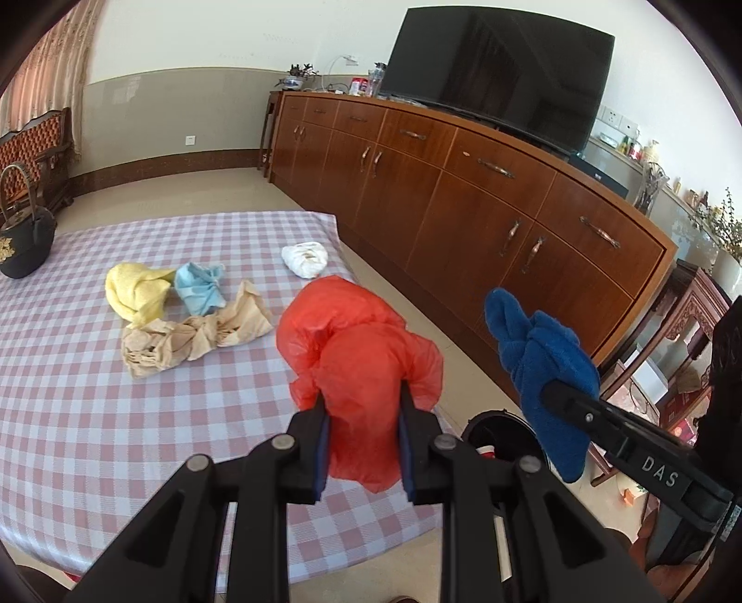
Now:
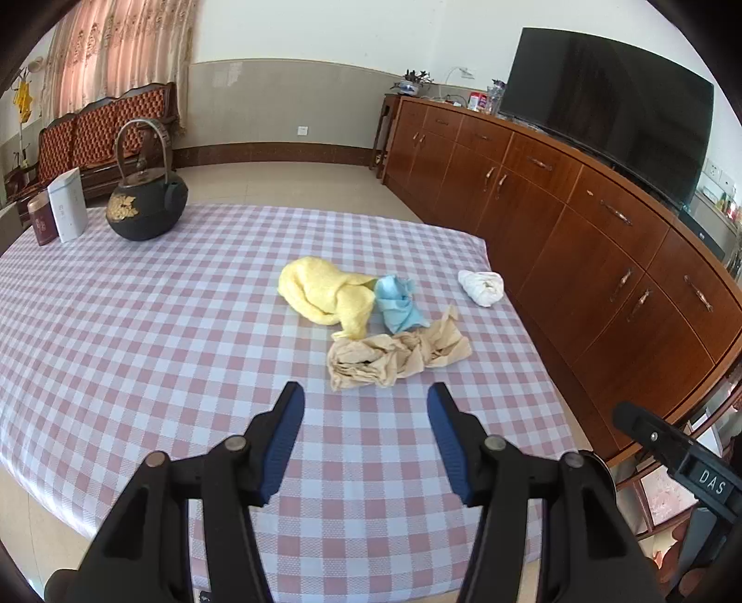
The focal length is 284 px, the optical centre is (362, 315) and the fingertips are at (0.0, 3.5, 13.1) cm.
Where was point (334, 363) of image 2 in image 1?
[126, 353]
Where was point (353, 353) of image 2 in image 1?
[133, 340]
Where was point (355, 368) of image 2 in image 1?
[140, 354]
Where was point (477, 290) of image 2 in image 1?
[296, 262]
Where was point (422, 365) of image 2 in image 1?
[208, 344]
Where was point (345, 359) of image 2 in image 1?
[132, 347]
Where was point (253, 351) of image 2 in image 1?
[86, 356]
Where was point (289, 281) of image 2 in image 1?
[108, 288]
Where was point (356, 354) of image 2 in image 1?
[135, 341]
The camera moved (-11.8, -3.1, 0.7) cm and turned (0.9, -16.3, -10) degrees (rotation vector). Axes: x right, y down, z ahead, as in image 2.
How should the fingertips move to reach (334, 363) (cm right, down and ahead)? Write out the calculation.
Same point in image 1: (126, 353)
Lens distortion: too large to triangulate
Estimated depth ≈ 20.9 cm
Right of the camera = (x - centre x) * depth / focal length = (334 - 362) * 20.9 / 284 = -2.1 cm
Down from the camera = (y - centre y) * depth / focal length = (363 - 315) * 20.9 / 284 = 3.5 cm
From the fingertips = (right, down, depth) - fingertips = (-2.1, 3.5, 20.9) - (0.0, 3.5, 13.1) = (-2.1, 0.0, 7.8) cm
Would the fingertips close on that exact spot? no
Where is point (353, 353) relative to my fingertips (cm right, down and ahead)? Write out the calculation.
Same point in image 1: (133, 340)
Lens distortion: too large to triangulate
Estimated depth ≈ 20.6 cm
Right of the camera = (x - centre x) * depth / focal length = (353 - 362) * 20.6 / 284 = -0.7 cm
Down from the camera = (y - centre y) * depth / focal length = (353 - 315) * 20.6 / 284 = 2.8 cm
From the fingertips = (right, down, depth) - fingertips = (-0.7, 2.8, 20.6) - (0.0, 3.5, 13.1) = (-0.7, -0.7, 7.5) cm
Would the fingertips close on that exact spot? no
